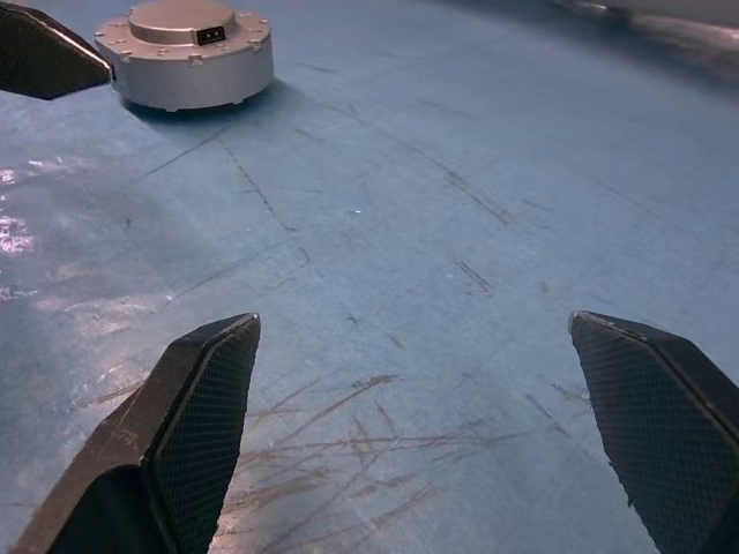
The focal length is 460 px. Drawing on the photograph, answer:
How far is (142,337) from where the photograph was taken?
150 mm

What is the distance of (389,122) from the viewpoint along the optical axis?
267mm

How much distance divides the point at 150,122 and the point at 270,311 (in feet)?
0.52

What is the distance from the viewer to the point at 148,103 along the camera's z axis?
9.46 inches

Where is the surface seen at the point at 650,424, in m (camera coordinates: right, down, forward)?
(0.047, 0.024, 0.073)

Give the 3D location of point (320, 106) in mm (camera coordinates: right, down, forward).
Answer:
(-27, -103, 276)

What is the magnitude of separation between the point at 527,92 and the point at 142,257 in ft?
0.88

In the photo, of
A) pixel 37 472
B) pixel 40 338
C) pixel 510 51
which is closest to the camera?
pixel 37 472

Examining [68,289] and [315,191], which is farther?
[315,191]

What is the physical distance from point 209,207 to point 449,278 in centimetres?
10.9

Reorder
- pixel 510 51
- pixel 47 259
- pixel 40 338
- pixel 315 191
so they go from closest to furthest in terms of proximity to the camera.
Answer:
pixel 40 338 < pixel 47 259 < pixel 315 191 < pixel 510 51

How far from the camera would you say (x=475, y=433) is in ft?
0.44

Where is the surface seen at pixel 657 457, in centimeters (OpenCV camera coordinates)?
(4.7, 2.9, 7.1)

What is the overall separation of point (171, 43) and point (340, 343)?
186 millimetres

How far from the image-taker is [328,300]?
16.6 cm

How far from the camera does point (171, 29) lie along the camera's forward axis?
22.7 cm

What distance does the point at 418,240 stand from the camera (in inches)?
7.63

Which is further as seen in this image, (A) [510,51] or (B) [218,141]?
(A) [510,51]

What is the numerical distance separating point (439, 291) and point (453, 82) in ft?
0.67

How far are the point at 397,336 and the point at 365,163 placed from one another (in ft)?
0.37

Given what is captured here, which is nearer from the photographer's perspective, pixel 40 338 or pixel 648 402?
pixel 648 402

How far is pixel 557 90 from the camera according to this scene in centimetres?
31.7

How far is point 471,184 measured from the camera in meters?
0.23
